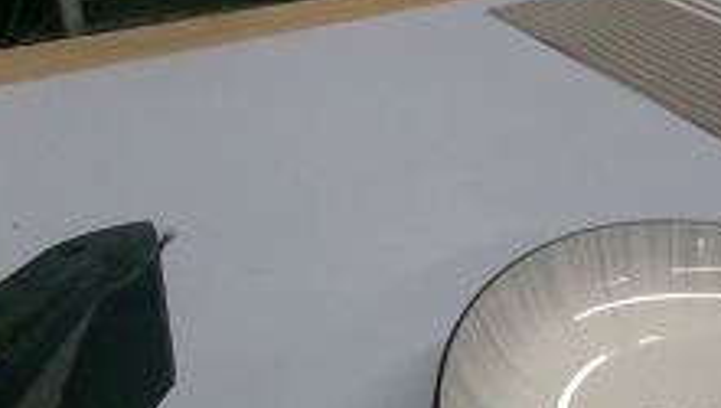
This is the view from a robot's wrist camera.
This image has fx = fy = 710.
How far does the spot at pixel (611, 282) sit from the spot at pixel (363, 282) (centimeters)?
Roughly 9.7 centimeters in a straight line.
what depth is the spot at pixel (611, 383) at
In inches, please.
The depth is 8.9 inches.
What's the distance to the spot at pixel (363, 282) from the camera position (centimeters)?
It's 28.5 centimeters away.
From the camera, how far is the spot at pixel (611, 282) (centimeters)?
24.3 centimeters or so.
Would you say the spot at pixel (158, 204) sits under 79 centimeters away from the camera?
yes
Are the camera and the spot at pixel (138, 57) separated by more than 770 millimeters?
no
